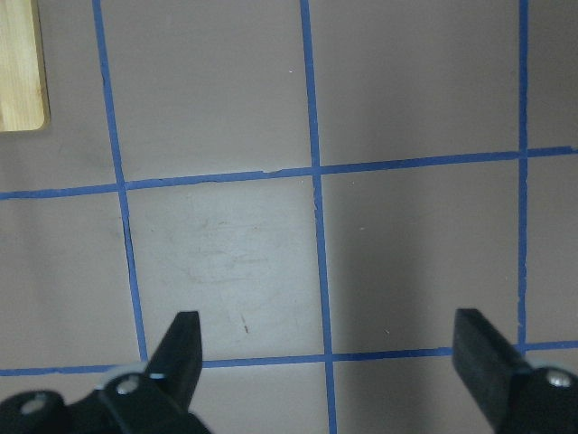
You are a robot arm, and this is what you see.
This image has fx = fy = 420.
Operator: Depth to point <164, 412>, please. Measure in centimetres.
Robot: ~8 cm
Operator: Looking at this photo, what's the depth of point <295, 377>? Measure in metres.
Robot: ~0.54 m
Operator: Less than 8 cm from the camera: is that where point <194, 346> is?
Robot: no
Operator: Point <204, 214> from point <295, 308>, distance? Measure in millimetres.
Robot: ~161 mm
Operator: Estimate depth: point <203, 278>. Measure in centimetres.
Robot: ~52 cm
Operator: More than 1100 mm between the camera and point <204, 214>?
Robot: no
